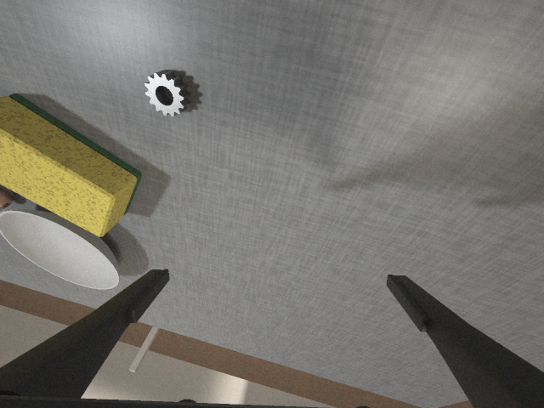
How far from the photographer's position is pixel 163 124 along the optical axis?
6.84 inches

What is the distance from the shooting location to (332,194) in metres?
0.183

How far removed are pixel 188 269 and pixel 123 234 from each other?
8.6 centimetres

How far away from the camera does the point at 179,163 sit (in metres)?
0.194

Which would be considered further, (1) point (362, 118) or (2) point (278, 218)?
(2) point (278, 218)

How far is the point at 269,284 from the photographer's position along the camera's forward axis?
0.283 m

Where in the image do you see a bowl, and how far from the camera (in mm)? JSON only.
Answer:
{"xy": [60, 247], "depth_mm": 318}

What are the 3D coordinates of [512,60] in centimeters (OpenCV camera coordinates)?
(11.7, -6.9, 11.4)

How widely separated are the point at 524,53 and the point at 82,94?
26.6cm

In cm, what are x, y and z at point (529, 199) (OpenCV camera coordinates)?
(17.0, -0.3, 15.5)

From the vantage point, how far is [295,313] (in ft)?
1.036

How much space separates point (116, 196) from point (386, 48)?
0.205 meters

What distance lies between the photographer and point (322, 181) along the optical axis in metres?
0.178

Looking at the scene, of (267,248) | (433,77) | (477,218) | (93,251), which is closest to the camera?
(433,77)

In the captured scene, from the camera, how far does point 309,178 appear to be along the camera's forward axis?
178 millimetres

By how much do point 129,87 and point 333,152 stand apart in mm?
147

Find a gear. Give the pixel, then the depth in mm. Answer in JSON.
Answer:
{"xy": [161, 96], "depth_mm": 155}

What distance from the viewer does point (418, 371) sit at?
35.5 cm

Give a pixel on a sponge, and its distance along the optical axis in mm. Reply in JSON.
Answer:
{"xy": [62, 167], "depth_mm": 172}
